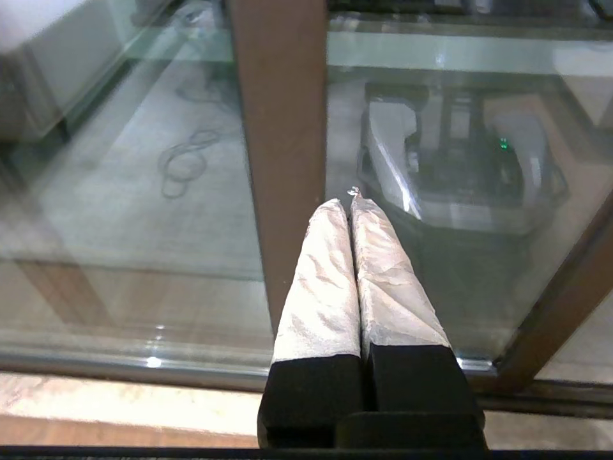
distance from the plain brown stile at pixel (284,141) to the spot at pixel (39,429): 0.909 m
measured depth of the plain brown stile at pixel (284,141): 0.413 m
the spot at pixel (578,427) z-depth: 0.904 m
